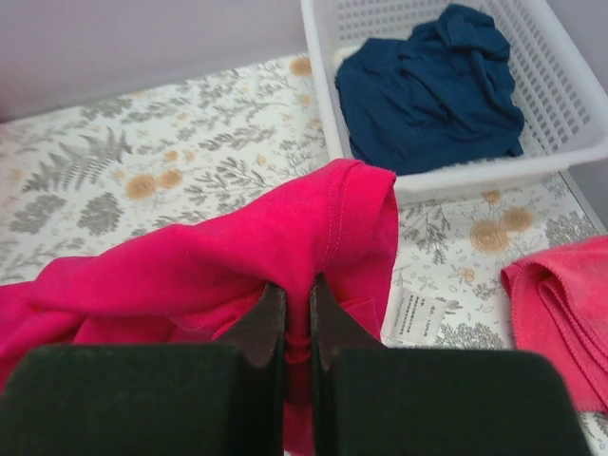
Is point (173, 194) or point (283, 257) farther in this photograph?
point (173, 194)

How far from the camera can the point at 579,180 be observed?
1.443 ft

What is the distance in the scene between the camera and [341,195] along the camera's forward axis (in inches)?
5.22

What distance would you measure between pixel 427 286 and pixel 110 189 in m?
0.41

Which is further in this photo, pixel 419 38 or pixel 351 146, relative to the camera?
pixel 419 38

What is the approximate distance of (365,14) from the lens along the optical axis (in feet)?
1.69

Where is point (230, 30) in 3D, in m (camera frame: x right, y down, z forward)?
(-0.108, -0.293, 0.539)

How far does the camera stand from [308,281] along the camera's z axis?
4.81 inches

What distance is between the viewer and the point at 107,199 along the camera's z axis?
48.1 centimetres

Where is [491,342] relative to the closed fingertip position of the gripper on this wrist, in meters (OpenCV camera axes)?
(0.183, 0.088, 0.209)

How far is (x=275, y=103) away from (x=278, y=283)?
0.45 meters

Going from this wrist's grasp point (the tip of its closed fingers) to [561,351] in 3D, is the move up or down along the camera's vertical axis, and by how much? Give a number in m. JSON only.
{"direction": "down", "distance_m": 0.088}

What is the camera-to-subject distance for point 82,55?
528 millimetres

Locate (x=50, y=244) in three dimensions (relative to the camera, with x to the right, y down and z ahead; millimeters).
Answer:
(-315, 15, 458)

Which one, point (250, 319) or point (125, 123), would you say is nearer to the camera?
point (250, 319)

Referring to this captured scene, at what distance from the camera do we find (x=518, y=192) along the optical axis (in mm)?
427

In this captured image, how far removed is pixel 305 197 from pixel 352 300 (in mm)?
45

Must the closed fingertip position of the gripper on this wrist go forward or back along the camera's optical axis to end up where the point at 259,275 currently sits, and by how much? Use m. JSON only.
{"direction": "back", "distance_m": 0.024}

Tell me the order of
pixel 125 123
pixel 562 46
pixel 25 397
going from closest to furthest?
1. pixel 25 397
2. pixel 562 46
3. pixel 125 123

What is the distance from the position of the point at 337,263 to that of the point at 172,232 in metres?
0.06

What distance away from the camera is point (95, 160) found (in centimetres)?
51.3

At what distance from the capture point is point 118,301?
14.4cm

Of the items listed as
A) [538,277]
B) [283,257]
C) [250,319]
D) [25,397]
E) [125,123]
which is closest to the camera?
[25,397]

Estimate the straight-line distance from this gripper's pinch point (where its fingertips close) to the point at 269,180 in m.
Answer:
0.33

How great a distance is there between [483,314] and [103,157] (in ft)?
1.69

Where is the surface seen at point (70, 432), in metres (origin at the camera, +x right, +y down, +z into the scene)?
(-0.019, 0.016, 0.030)

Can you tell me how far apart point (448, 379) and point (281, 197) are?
0.347 ft
